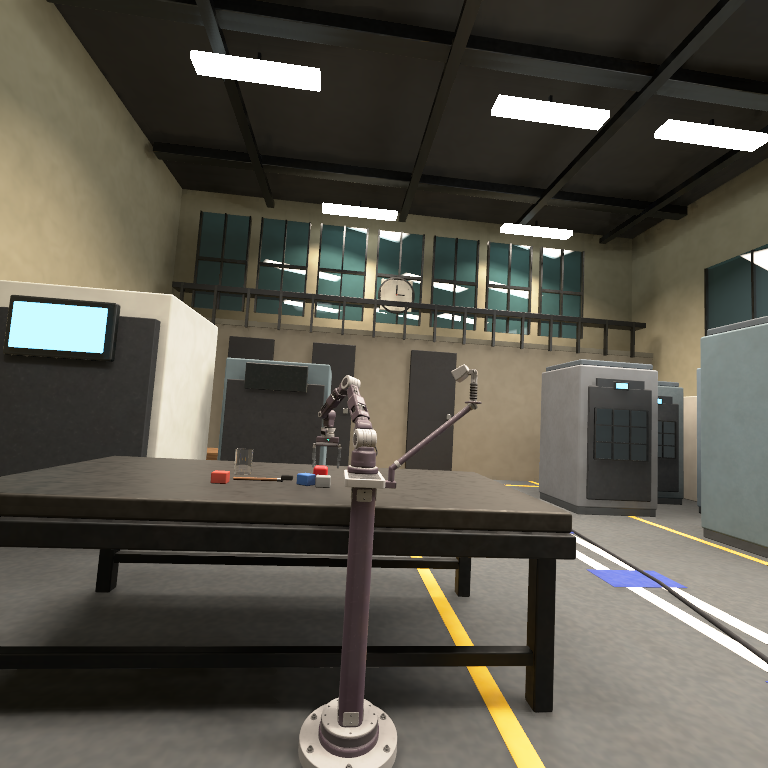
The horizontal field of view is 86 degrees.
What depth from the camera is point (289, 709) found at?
168.2 centimetres

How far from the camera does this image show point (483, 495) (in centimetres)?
208.0

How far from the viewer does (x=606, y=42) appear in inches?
208.41

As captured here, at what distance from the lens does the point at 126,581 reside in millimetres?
2796

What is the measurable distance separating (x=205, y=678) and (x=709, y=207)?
11.110 m

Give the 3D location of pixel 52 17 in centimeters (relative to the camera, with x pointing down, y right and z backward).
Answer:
(-464.9, -420.5, -519.7)

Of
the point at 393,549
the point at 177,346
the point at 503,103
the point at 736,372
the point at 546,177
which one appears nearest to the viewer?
the point at 393,549

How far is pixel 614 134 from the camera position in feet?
22.735

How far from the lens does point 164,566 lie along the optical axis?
309.3 cm

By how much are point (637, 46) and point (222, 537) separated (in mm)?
7357

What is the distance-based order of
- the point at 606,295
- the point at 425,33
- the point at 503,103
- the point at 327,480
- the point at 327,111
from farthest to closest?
1. the point at 606,295
2. the point at 327,111
3. the point at 503,103
4. the point at 425,33
5. the point at 327,480

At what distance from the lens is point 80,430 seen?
3399mm

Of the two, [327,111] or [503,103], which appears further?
[327,111]

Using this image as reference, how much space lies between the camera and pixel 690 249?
346.59 inches

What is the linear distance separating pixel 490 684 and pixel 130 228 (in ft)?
28.007

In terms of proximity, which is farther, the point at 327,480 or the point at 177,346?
the point at 177,346

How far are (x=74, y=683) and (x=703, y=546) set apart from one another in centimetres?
561.1

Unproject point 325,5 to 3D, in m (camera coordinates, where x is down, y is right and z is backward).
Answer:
(-4.642, -0.717, -5.025)

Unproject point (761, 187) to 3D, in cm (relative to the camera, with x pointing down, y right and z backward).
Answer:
(-352.9, 678.0, -735.9)

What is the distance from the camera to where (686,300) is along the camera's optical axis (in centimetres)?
881.9

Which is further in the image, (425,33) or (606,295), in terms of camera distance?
(606,295)

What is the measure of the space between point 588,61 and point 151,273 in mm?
8138

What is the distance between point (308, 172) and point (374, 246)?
7.957ft
